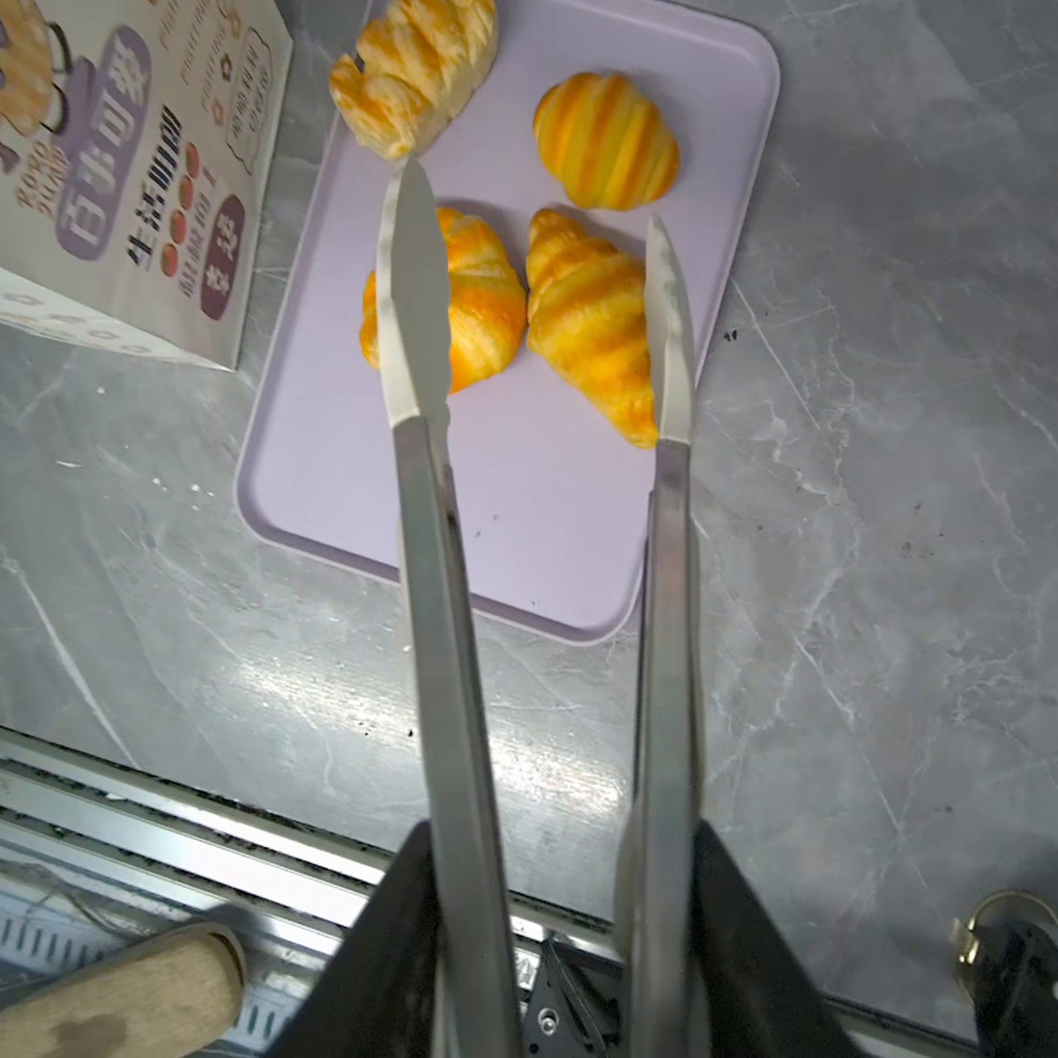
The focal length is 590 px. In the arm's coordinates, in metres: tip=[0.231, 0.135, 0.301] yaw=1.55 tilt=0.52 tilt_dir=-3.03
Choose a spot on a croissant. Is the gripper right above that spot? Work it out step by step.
Croissant: pixel (587, 320)
Spot straight below the gripper: (584, 617)
Error right in the picture ≈ 0.004 m
Error up in the picture ≈ 0.164 m
Picture right, in the arm's axes = (cos(yaw), sin(yaw)) = (cos(1.55), sin(1.55)) = (0.021, 1.000)
Picture up, in the arm's axes = (-sin(yaw), cos(yaw)) = (-1.000, 0.021)
Move = error right × picture right + error up × picture up = 0.004 × (0.021, 1.000) + 0.164 × (-1.000, 0.021) = (-0.164, 0.007) m
Target = tip + move = (0.231, 0.135) + (-0.164, 0.007) = (0.067, 0.142) m
Length of the move = √((-0.164)² + 0.007²) = 0.164 m
Lined up (within 0.02 m)? 0.164 ≥ 0.02, so no
